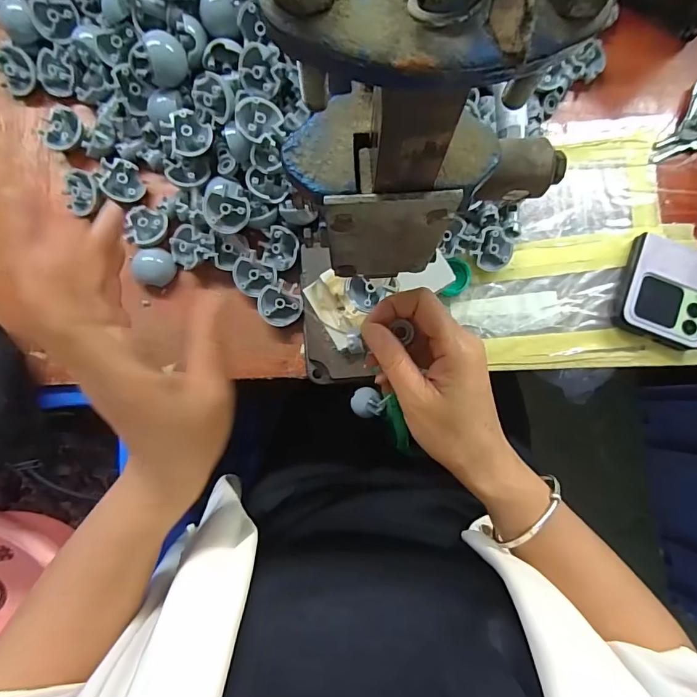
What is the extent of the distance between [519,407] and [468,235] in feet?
0.76

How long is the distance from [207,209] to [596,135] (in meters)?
0.37

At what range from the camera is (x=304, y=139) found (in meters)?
0.16

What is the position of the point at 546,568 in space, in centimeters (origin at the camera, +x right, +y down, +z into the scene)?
(13.0, 14.5, 28.1)

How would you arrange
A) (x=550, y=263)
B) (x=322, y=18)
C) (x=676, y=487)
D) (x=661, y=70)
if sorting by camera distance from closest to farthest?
1. (x=322, y=18)
2. (x=550, y=263)
3. (x=661, y=70)
4. (x=676, y=487)

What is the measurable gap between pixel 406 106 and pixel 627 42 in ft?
1.59

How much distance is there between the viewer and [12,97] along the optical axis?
16.52 inches

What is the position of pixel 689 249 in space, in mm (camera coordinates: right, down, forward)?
(311, -90, 386)

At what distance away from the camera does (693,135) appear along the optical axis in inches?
16.10

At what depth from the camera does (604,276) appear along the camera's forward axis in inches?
15.51

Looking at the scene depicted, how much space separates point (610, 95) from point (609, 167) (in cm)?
8.7

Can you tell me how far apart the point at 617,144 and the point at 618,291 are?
5.81 inches

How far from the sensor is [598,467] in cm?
110.4

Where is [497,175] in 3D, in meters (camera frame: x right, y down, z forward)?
(0.070, -0.081, 0.202)

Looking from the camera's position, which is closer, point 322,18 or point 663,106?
point 322,18

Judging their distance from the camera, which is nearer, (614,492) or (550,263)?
(550,263)

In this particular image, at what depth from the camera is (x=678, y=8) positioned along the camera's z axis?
415 millimetres

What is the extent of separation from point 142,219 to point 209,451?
0.23 meters

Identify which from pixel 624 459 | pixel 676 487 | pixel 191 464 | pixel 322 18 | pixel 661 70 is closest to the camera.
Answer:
pixel 322 18

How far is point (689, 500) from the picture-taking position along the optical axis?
961 mm

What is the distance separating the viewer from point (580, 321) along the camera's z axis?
392 mm

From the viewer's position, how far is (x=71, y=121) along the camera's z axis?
0.40 meters

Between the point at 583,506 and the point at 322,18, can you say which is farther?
the point at 583,506
